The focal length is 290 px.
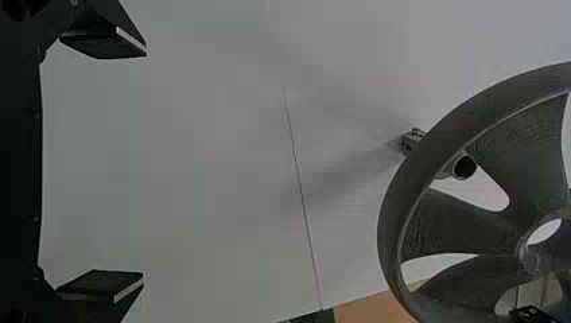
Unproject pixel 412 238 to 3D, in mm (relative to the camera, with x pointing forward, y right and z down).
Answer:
(264, 117, 69)

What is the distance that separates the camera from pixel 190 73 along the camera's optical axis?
394 millimetres

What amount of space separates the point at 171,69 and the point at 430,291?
415mm

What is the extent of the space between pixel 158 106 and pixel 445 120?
13.71 inches

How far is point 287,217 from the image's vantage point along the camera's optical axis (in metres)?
0.48

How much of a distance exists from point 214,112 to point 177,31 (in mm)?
114

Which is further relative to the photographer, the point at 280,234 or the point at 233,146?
the point at 280,234

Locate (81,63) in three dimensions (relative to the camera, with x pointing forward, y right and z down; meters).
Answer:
(0.371, -0.262, -0.128)

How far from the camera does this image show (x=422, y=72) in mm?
446

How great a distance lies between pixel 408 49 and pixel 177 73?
337mm

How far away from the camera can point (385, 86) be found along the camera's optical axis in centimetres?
44.2

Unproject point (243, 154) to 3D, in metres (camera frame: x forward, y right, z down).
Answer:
(0.434, -0.062, -0.014)

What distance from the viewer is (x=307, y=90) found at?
0.42 meters

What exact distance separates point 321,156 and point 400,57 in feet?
0.63

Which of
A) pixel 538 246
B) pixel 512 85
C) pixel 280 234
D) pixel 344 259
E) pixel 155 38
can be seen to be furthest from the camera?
pixel 344 259

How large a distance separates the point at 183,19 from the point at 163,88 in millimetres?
93

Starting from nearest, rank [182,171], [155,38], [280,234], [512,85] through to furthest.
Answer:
[512,85], [155,38], [182,171], [280,234]

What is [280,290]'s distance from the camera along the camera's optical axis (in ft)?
1.70

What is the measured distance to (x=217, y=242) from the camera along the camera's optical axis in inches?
18.46

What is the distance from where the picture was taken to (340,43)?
0.41 m

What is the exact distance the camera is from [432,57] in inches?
17.41

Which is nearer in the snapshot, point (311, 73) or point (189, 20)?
point (189, 20)

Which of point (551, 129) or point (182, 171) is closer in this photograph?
point (551, 129)
